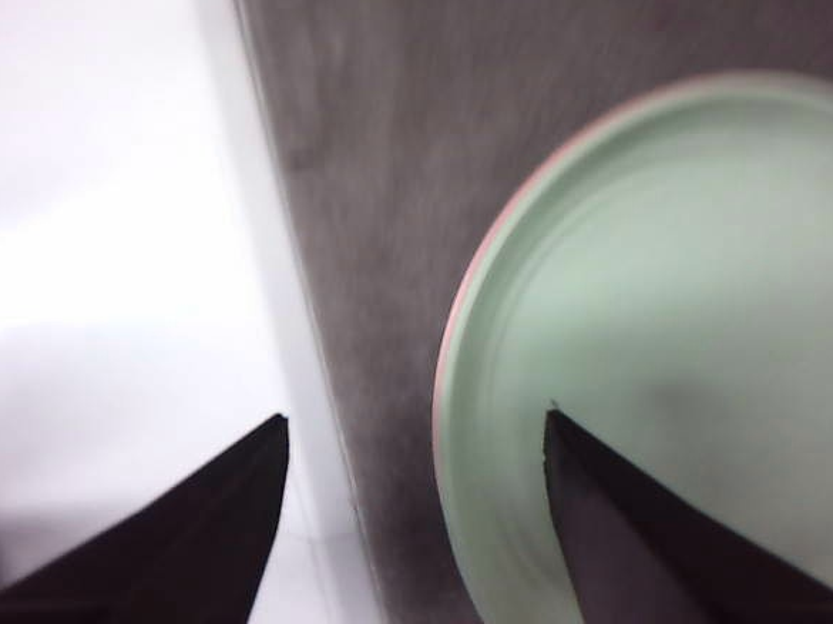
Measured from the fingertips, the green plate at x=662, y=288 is one hundred thirty-two millimetres away.
